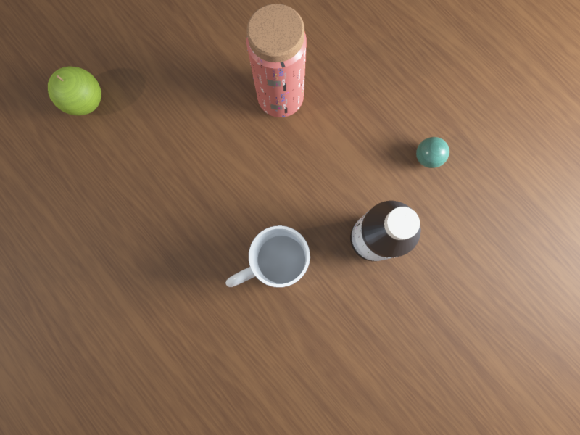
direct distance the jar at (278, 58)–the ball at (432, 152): 223 mm
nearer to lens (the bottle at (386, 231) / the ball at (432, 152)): the bottle
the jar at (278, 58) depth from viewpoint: 384 mm
